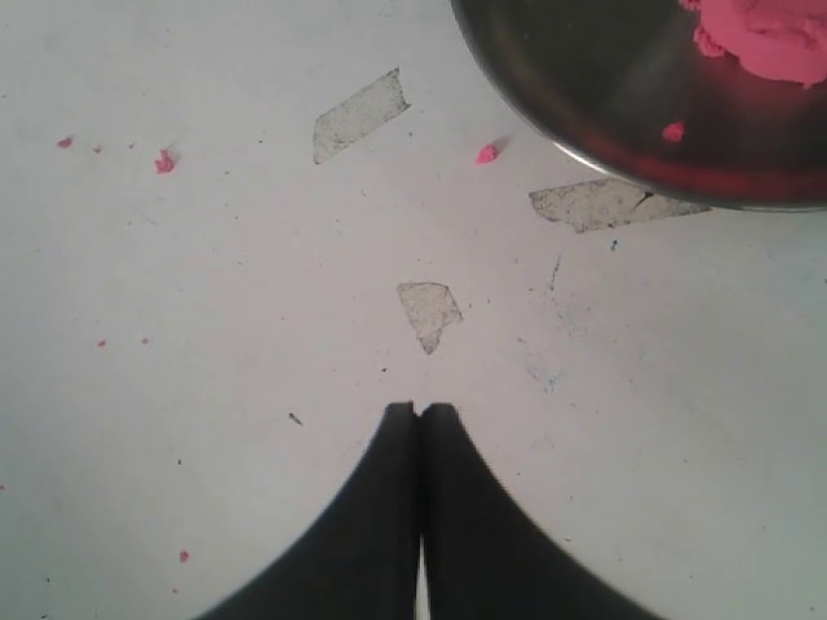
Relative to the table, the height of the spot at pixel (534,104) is 1.6 cm.
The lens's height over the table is 25.8 cm.
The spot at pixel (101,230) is 0.0 cm above the table.
